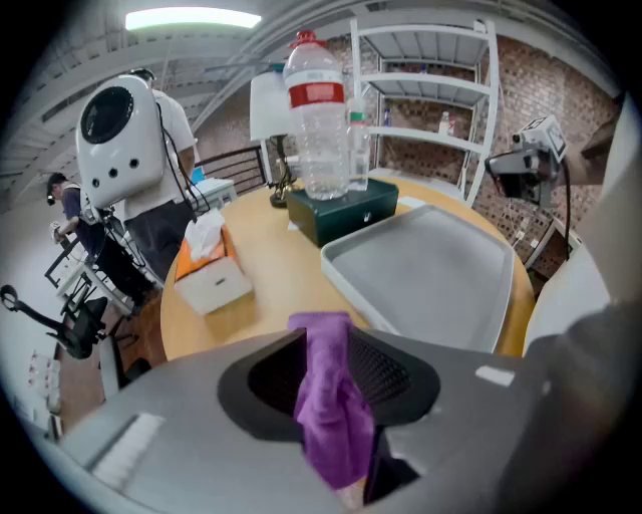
depth reading for the tray near 431,270:
22.1 cm
depth reading for the surface at 202,191:
82.6 cm
depth reading for the surface at 239,183:
296.8 cm
depth reading for the surface at 349,173:
32.5 cm
depth reading for the surface at 429,214:
36.2 cm
depth reading for the surface at 196,244:
18.6 cm
